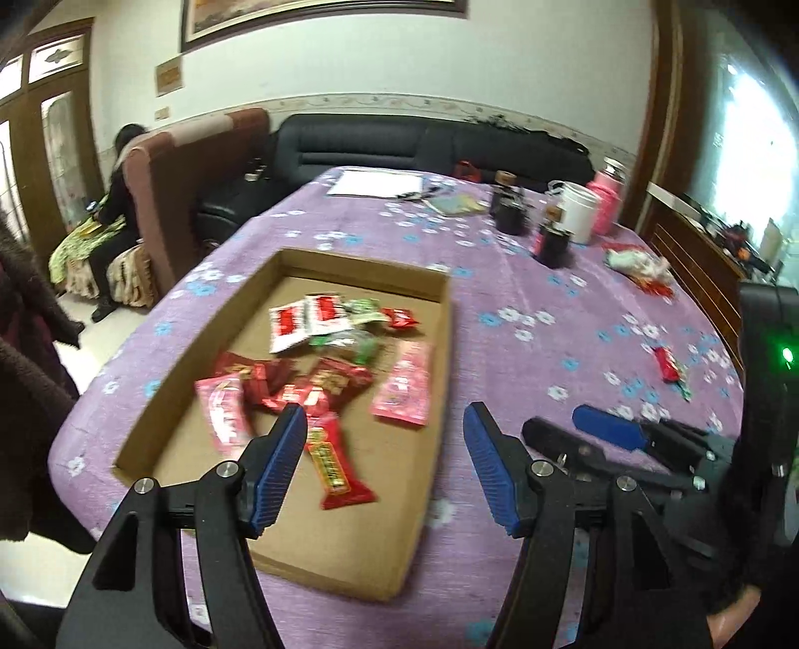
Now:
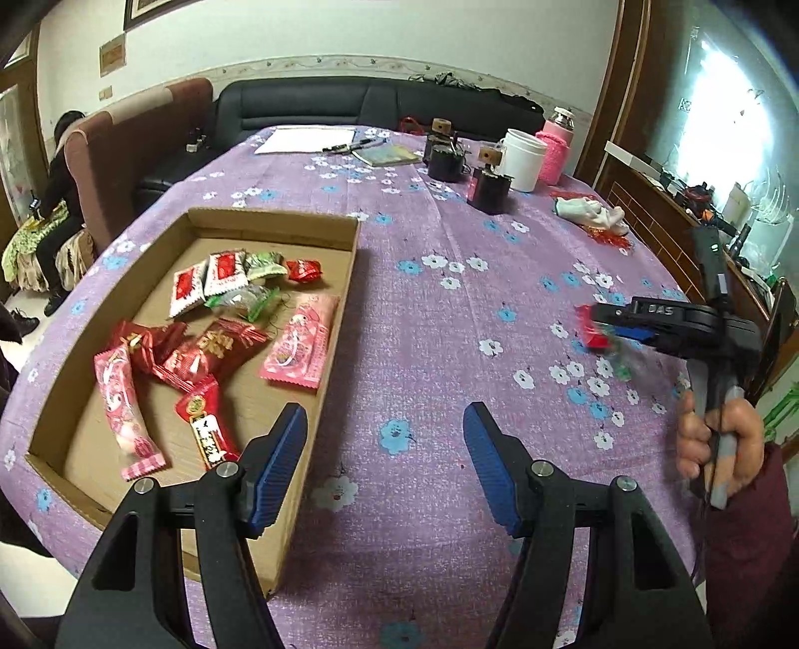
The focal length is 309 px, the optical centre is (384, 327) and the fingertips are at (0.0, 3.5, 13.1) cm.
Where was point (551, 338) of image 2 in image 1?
[606, 385]
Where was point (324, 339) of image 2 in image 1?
[427, 383]
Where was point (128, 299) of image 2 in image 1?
[226, 329]
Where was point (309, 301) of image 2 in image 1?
[412, 348]
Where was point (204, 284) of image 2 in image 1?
[308, 323]
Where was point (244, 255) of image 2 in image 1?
[340, 299]
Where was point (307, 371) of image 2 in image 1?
[415, 410]
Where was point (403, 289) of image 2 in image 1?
[486, 340]
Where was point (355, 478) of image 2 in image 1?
[452, 501]
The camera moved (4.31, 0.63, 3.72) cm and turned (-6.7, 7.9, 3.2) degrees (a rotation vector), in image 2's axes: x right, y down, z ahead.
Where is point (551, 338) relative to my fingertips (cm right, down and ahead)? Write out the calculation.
Same point in image 1: (606, 385)
Lens distortion: too large to triangulate
Depth by eye ≈ 25.7 cm
Right of the camera ≈ 15.6 cm
Down from the camera ≈ 1.0 cm
Offset = (right, down, depth) - fingertips = (15.6, 1.0, 25.7) - (0.0, 3.5, 13.1) = (15.6, -2.5, 12.6) cm
Between the fingers? no
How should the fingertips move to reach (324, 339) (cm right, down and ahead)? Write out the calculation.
Same point in image 1: (427, 383)
Lens distortion: small
Without the rotation = (427, 383) rotated by (6.7, -7.9, -3.2) degrees = (386, 345)
Shift in x = 386 - 324 = 62 px
Pixels from centre = 386 - 384 = 2 px
Depth = (focal length * move right - pixels from centre * move ahead) / shift = (309 * 4.31 - 2 * 3.72) / 62 = (1331.79 - 7.44) / 62 = 1324.35 / 62 = 21.4 cm
Right of the camera = (x - centre x) * depth / focal length = (324 - 384) * 21.4 / 309 = -4.2 cm
Down from the camera = (y - centre y) * depth / focal length = (339 - 327) * 21.4 / 309 = 0.8 cm
Offset = (right, down, depth) - fingertips = (-4.2, 0.8, 21.4) - (0.0, 3.5, 13.1) = (-4.2, -2.7, 8.3) cm
Between the fingers? no
